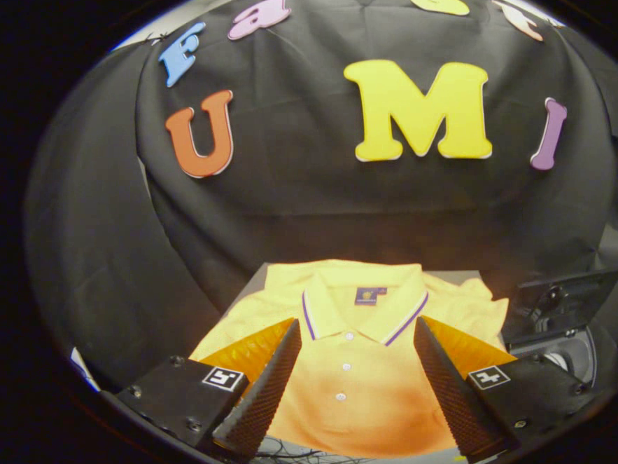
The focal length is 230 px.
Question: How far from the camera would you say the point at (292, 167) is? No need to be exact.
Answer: ~26 in

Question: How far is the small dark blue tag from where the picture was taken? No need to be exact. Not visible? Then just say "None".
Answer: ~12 in

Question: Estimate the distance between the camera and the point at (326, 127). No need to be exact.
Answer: ~22 in

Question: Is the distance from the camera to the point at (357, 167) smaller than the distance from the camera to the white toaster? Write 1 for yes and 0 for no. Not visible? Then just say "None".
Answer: None

